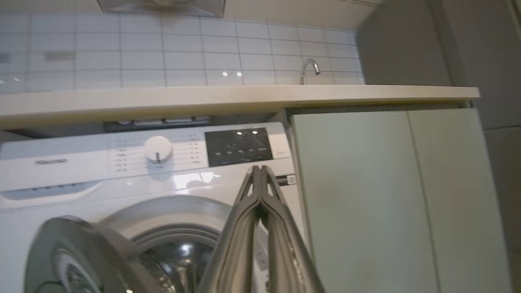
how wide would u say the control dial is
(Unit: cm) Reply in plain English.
That'd be about 5.2 centimetres.
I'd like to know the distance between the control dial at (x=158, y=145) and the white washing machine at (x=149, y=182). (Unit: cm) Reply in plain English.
7.5 centimetres
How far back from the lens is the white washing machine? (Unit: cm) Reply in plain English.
I'd estimate 38.8 centimetres.
